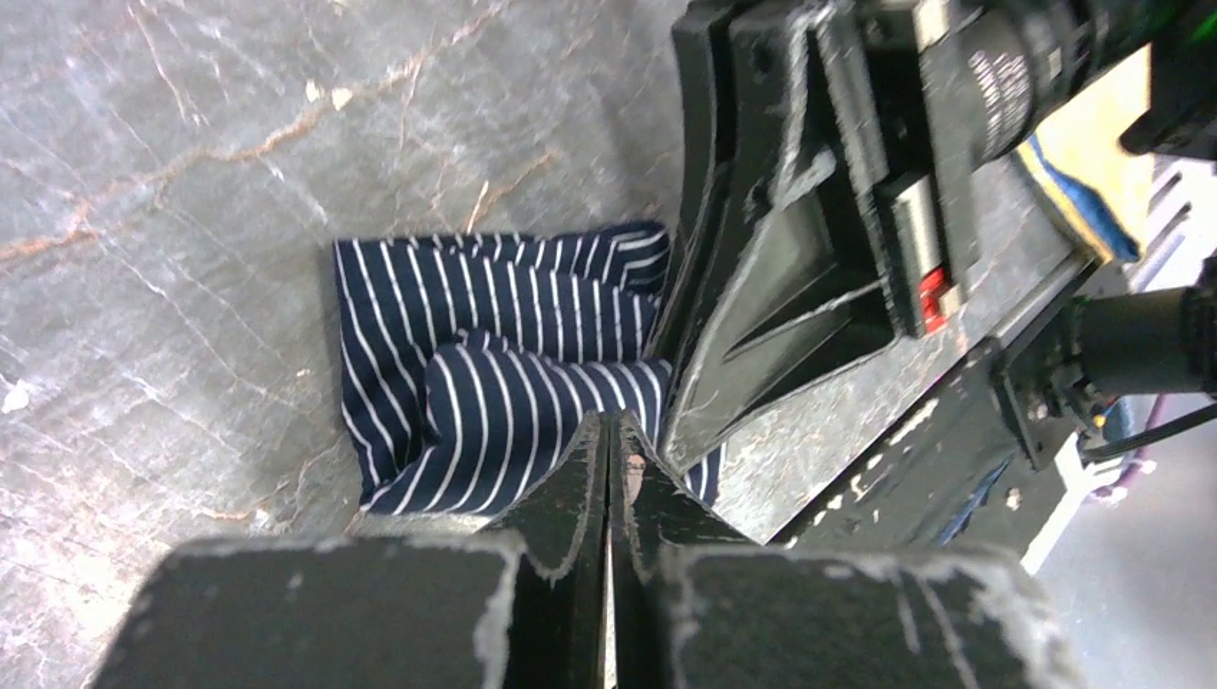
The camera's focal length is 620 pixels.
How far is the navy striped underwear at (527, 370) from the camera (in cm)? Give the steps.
Physical size ≈ 9.3 cm
Opposite edges: (341, 381), (667, 362)
Size in the image = √((667 − 341)² + (381 − 362)²) = 327 px
Distance = focal length × physical size ÷ size in the image = 620 × 9.3 ÷ 327 = 17.6 cm
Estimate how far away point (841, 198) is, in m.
0.162
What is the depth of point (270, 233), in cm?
17.0
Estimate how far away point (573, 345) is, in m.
0.204
